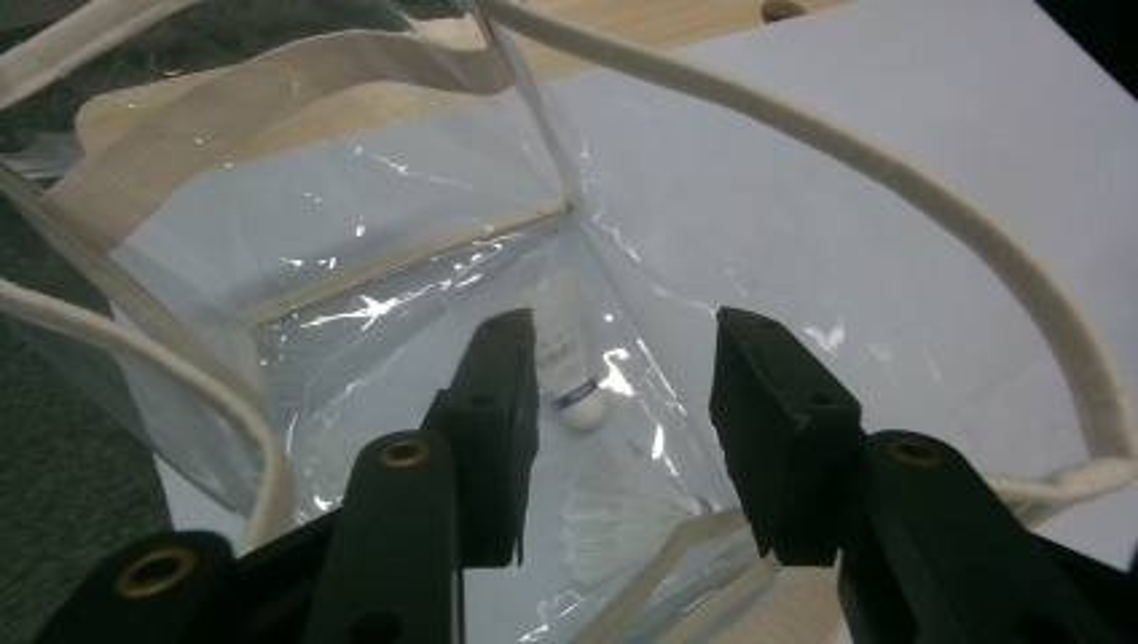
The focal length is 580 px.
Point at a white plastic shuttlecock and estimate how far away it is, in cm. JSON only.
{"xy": [626, 505], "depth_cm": 30.2}
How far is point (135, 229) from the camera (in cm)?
20.5
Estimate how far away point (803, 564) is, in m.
0.08
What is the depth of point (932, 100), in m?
0.48
